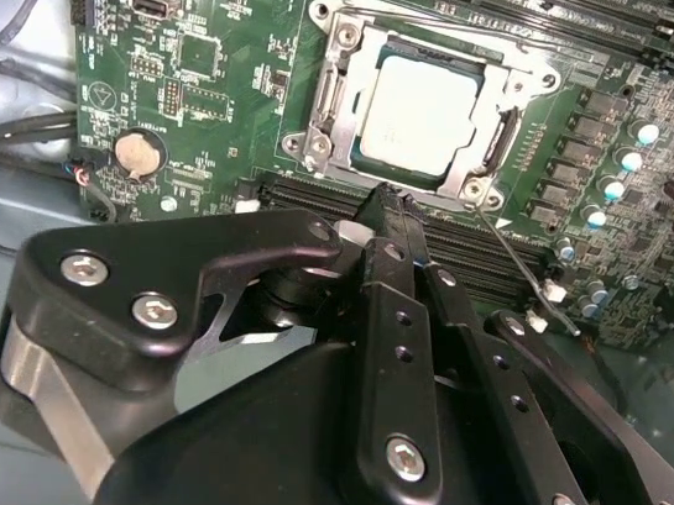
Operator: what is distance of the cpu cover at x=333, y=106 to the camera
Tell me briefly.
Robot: Estimated at 7.9 in.
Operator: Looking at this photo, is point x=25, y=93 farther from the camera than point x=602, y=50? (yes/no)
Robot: yes
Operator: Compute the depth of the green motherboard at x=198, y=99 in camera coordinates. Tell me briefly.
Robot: I'd say 8.3 in.
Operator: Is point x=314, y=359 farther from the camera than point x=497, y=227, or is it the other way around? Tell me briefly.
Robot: Point x=497, y=227 is farther.
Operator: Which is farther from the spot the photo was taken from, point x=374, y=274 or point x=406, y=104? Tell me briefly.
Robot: Looks like point x=406, y=104.
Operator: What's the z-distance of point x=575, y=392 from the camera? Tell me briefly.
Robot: 3.9 in from the camera.
